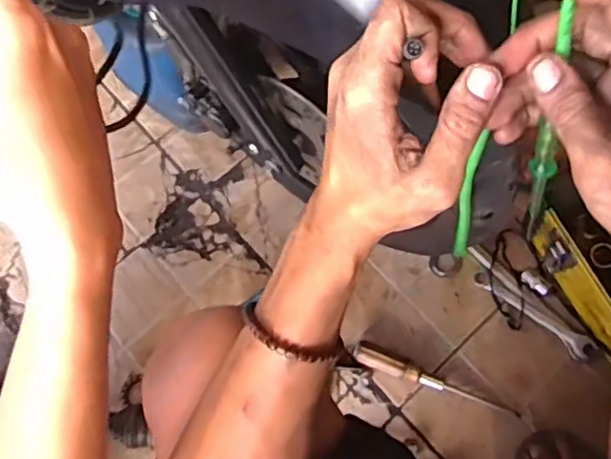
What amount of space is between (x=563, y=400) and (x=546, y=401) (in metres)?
0.02

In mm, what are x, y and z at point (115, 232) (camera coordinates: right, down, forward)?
(-83, 0, 302)

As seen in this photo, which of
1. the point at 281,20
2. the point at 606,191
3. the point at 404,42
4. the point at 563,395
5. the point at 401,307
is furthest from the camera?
the point at 401,307

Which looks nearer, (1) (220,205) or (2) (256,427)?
(2) (256,427)

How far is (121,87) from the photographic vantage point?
3.275 ft

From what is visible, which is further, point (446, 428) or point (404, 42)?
point (446, 428)

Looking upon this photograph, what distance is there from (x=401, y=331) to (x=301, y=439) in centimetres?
44.0

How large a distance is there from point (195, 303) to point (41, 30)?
60.6cm

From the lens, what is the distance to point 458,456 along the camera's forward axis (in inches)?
29.67

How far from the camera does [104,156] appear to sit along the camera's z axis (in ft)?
1.00

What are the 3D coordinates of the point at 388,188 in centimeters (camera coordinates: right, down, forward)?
(4.5, -2.2, 33.4)

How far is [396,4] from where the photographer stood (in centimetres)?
31.3

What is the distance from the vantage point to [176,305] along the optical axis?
0.87m

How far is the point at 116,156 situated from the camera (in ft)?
3.22

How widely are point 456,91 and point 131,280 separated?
68.1cm

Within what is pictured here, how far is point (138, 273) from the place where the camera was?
0.91m

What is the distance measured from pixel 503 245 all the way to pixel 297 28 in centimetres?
48.6

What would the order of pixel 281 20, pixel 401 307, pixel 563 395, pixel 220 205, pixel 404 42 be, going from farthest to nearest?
pixel 220 205 → pixel 401 307 → pixel 563 395 → pixel 281 20 → pixel 404 42

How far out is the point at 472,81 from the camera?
0.31 m

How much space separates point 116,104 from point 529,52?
80.1 centimetres

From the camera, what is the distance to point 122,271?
3.007ft

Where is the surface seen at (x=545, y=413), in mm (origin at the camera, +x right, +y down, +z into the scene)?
(290, 222, 742)

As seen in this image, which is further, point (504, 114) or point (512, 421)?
point (512, 421)
